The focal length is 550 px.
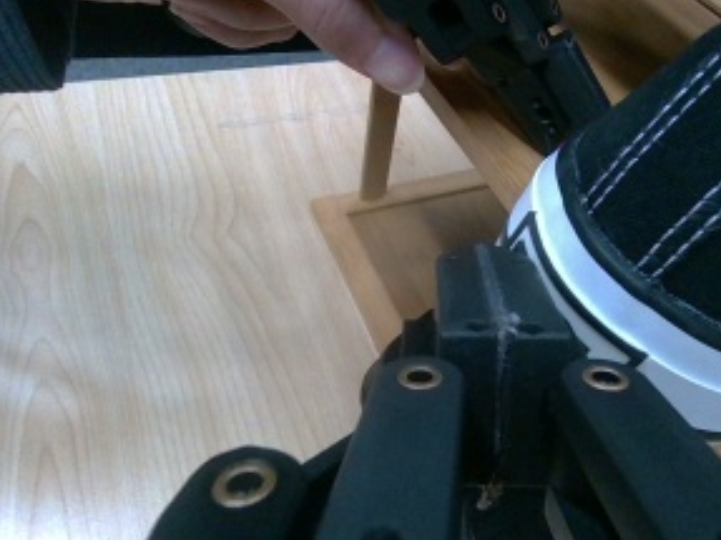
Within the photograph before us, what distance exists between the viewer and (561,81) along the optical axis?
16.2 cm

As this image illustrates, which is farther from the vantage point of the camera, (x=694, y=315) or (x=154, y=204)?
(x=154, y=204)

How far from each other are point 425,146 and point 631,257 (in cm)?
37.4

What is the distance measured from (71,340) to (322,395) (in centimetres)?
14.7

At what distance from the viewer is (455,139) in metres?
0.191

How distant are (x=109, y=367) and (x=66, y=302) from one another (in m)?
0.055

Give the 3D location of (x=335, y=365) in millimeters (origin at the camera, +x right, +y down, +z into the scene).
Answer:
(-14, 58, 336)

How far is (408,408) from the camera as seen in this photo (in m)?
0.069

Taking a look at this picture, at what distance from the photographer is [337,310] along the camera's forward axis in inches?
14.18

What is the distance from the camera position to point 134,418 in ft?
1.009

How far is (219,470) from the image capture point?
0.063m

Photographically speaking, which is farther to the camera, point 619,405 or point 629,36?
point 629,36

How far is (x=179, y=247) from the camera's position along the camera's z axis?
38.1cm

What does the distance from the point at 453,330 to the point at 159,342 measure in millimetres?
287

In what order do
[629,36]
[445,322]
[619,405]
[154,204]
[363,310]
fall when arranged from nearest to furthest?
[619,405]
[445,322]
[629,36]
[363,310]
[154,204]

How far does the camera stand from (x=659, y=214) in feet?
0.350

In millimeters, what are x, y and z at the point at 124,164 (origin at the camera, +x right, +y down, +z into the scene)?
(-173, -78, 425)

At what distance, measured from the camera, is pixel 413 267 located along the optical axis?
14.92 inches

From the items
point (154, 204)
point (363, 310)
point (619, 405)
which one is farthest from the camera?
point (154, 204)

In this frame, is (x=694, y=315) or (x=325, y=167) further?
(x=325, y=167)

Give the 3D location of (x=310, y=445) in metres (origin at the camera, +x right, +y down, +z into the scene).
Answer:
(-0.026, 0.096, 0.304)

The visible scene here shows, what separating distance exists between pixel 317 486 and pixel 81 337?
0.311 meters

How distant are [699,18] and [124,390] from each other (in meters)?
0.378
